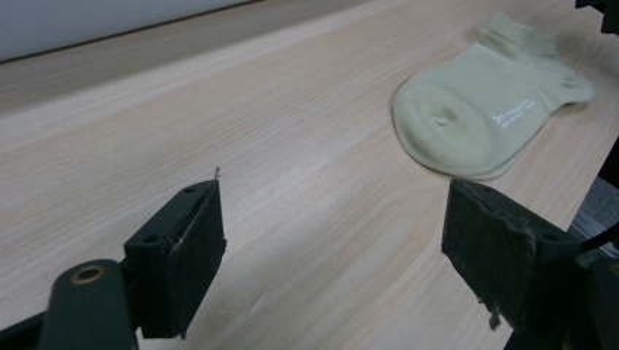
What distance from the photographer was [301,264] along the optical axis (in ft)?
0.433

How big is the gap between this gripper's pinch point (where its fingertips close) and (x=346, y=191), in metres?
0.046

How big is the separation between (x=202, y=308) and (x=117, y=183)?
0.203ft

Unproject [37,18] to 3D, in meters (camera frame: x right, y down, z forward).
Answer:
(-0.122, -0.071, 0.142)

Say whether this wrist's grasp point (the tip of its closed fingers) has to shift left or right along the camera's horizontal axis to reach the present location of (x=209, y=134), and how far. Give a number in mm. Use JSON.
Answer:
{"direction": "left", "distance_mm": 58}

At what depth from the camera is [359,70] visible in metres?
0.217

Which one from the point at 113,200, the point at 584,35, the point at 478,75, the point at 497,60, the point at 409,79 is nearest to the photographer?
the point at 113,200

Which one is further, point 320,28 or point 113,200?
point 320,28

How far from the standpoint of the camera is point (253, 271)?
125 mm

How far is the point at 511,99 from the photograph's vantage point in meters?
0.249

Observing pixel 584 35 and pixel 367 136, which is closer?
pixel 367 136

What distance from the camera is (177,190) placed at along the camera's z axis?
0.441ft

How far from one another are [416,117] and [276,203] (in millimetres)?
115

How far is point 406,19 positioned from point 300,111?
16.7 centimetres

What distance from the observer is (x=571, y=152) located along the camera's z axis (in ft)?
0.763

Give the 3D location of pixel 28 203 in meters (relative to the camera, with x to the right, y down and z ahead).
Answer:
(-0.103, 0.010, 0.116)

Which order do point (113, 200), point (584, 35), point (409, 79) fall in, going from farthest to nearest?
point (584, 35), point (409, 79), point (113, 200)

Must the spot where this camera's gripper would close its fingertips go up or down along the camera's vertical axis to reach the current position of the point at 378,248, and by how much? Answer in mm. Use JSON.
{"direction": "down", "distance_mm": 27}

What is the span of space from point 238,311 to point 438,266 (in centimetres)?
9.4

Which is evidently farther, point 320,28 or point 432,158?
point 320,28

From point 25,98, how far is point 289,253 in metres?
0.133

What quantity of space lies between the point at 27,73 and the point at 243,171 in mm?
108

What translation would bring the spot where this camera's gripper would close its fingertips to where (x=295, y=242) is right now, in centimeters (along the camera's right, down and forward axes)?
(-1.6, 2.2, 2.3)

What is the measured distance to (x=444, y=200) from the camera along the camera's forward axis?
0.572ft

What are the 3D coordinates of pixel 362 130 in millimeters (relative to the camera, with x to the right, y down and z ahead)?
(31, -26, 186)

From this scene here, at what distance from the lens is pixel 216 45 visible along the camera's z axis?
0.190 m

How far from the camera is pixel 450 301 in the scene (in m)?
0.142
